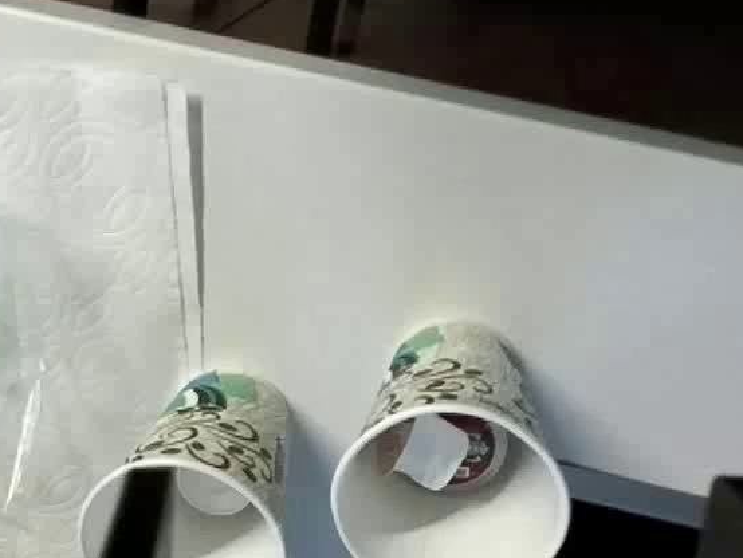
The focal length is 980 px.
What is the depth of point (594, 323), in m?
0.440
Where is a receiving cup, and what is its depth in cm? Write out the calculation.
Position in the image: (216, 439)
Edge pixels: (142, 442), (285, 555)
Size in the image = √((285 - 142)² + (555 - 442)²) = 182 px
Actual size ≈ 7.9 cm
Depth = focal length · actual size / size in the image = 980 · 7.9 / 182 = 42.5 cm
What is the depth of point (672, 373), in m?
0.444
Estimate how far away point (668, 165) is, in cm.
40.1
